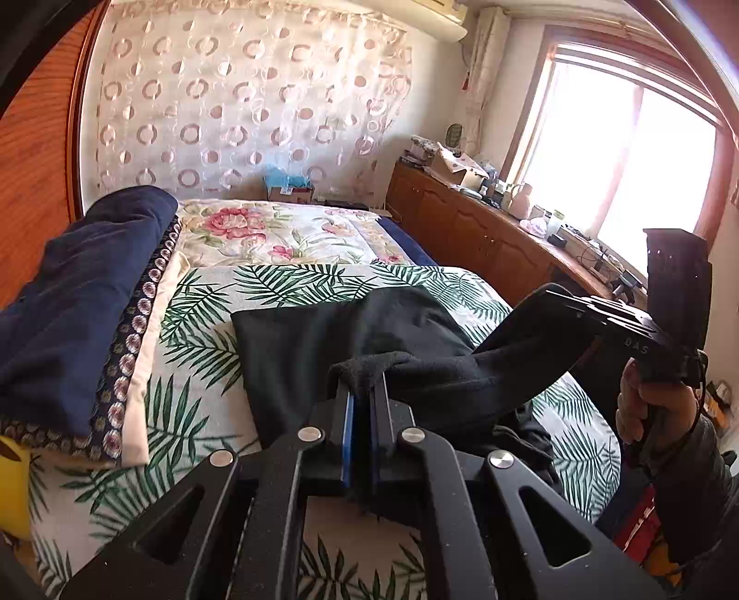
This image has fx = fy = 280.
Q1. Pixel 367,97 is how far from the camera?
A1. 62.8 in

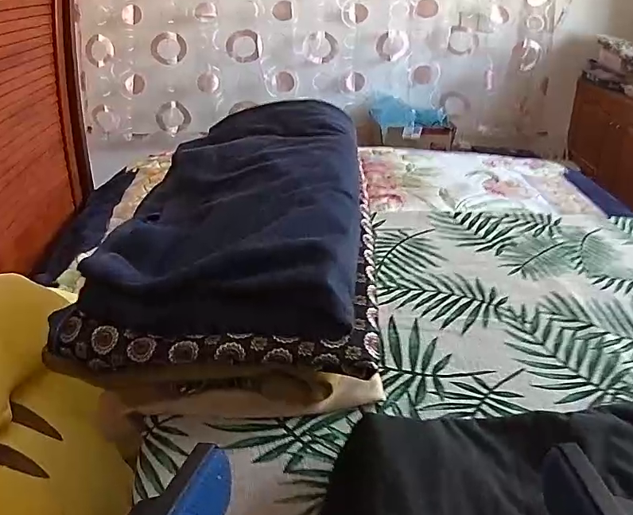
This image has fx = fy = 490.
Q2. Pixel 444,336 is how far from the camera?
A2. 13.1 in

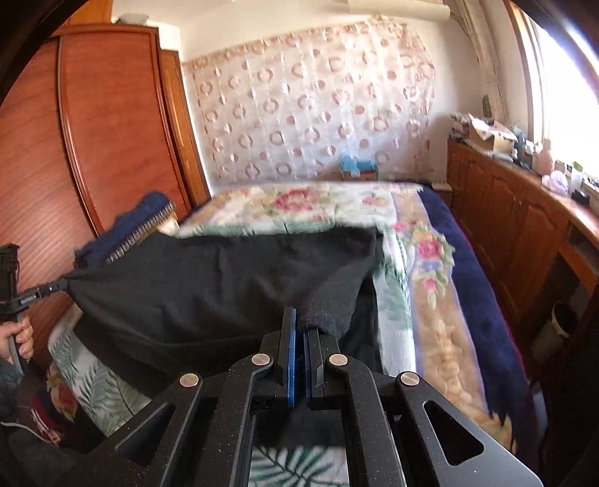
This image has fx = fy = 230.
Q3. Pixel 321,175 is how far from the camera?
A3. 83.6 in

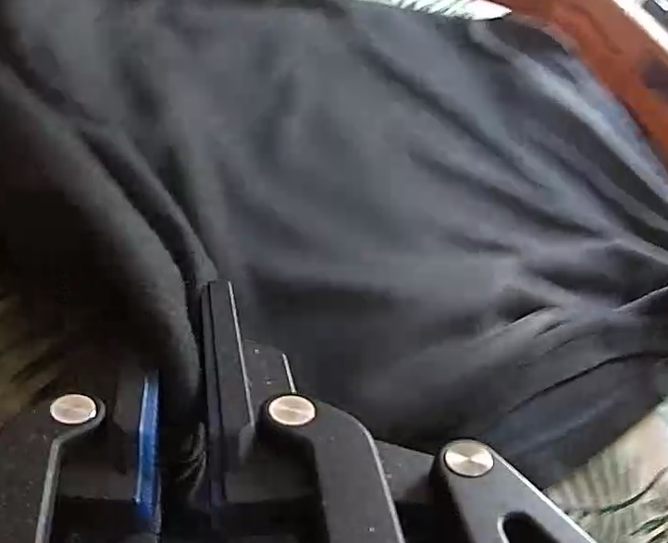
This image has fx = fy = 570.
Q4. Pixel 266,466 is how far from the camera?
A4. 3.0 in

